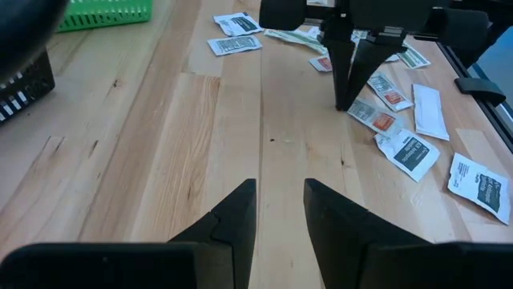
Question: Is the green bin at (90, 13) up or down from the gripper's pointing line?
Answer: In the tool frame, the vertical direction toward the green bin at (90, 13) is up.

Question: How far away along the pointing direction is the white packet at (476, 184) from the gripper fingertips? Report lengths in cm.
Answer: 12.1 centimeters.

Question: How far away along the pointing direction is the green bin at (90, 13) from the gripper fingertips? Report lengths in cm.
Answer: 22.5 centimeters.

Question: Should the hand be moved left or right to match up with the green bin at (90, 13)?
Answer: The green bin at (90, 13)? left.

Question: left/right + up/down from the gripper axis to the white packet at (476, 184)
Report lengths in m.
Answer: The gripper should go 0.197 meters right and 0.061 meters down.

